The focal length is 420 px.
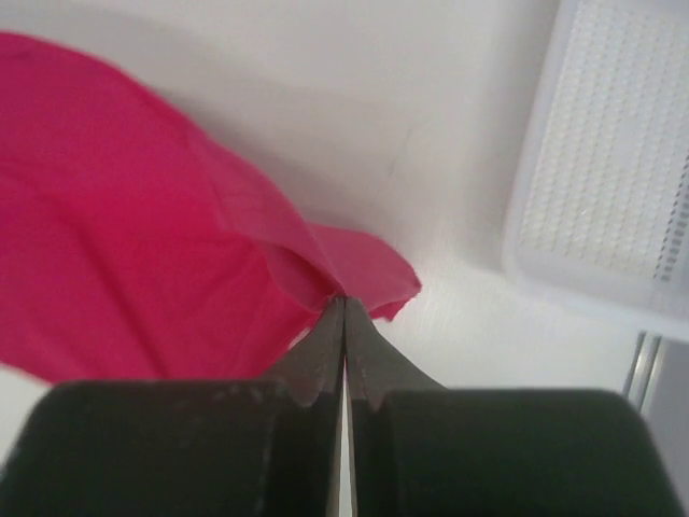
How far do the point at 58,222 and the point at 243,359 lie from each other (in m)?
0.24

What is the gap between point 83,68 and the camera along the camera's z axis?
384 mm

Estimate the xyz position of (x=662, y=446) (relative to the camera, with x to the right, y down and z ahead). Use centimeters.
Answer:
(32.9, 18.9, 43.2)

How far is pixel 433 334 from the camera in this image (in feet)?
1.43

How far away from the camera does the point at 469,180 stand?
42.9 cm

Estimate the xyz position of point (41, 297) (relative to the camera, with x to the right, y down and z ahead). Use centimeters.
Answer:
(-31.4, 3.5, 42.9)

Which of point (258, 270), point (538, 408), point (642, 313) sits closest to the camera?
point (538, 408)

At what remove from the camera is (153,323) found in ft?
1.39

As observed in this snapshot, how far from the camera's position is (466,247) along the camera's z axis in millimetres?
431

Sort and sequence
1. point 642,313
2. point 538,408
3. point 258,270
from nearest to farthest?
point 538,408, point 642,313, point 258,270

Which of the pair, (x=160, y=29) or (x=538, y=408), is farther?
(x=160, y=29)

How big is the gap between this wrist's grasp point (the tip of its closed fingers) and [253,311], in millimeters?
287

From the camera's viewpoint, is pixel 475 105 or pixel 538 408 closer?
pixel 538 408

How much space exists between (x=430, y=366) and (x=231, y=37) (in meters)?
0.40

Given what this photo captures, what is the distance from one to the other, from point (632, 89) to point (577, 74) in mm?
59

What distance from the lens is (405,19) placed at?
425mm

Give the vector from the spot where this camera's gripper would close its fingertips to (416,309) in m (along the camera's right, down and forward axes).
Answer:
(0.074, 0.029, 0.285)

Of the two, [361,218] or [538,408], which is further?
[361,218]

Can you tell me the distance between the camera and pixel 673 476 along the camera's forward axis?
1.391ft

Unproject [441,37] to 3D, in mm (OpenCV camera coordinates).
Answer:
(98, -231, 425)

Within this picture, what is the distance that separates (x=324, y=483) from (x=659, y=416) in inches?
20.10

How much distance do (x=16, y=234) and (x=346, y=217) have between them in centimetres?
33.5

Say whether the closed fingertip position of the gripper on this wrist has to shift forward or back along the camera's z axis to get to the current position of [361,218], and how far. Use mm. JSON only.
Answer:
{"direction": "forward", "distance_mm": 283}

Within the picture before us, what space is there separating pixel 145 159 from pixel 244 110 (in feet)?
0.36

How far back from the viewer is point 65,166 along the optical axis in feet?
1.32

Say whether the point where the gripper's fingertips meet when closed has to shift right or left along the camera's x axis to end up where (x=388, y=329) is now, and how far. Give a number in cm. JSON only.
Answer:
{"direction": "right", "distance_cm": 4.5}

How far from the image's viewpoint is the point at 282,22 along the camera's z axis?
0.43 m
